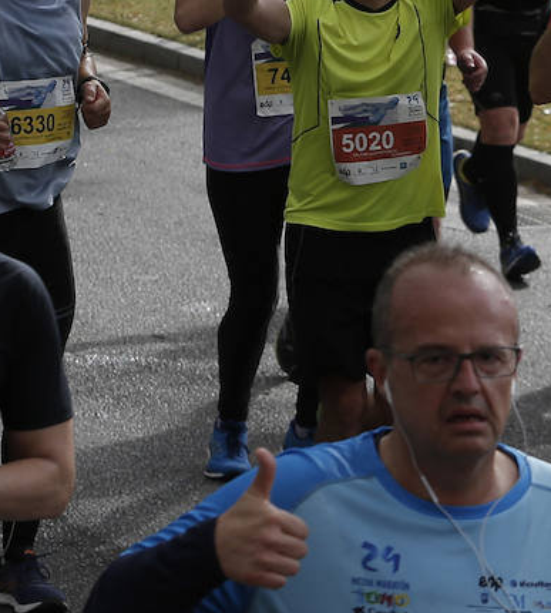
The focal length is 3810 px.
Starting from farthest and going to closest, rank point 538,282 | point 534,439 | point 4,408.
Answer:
point 538,282 → point 534,439 → point 4,408

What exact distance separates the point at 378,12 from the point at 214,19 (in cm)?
56

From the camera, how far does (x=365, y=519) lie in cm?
561

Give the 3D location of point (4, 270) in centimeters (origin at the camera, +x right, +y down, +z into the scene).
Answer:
(-46, -6, 656)

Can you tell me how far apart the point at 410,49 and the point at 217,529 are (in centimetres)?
558

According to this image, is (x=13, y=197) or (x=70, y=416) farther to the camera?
(x=13, y=197)

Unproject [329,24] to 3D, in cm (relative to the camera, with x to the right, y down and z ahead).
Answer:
(15, -79, 1075)

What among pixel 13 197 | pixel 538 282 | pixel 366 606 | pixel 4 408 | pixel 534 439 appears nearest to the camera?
pixel 366 606

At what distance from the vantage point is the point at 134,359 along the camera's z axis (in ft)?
45.3

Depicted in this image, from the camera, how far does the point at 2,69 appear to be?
1040 cm

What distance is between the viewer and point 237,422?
39.2 feet

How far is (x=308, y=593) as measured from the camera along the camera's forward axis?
557 centimetres

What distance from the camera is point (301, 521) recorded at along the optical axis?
5.43m

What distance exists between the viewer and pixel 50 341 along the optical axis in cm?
670

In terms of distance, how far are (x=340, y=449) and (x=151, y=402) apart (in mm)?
7320

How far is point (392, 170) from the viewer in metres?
10.8

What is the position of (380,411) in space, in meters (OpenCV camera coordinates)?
(0.31, 0.30, 11.10)

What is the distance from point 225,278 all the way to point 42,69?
4965 millimetres

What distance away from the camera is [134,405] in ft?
42.8

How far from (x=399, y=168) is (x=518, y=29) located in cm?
480

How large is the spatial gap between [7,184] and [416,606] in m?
5.10

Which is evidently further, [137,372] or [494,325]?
[137,372]

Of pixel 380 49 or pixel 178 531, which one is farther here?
pixel 380 49
